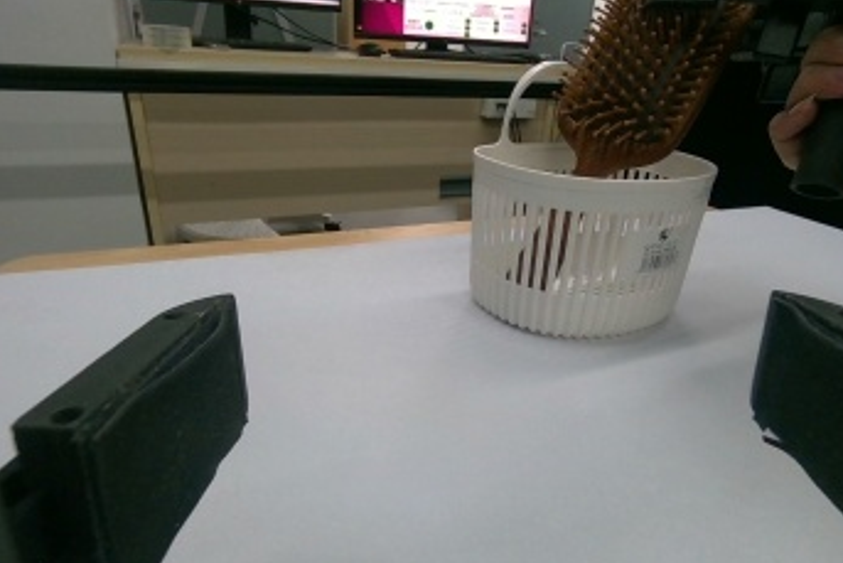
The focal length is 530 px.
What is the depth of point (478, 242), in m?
0.345
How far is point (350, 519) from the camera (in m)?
0.196
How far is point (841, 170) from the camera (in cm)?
24.7
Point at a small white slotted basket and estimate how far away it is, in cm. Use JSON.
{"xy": [583, 239], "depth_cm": 29.9}
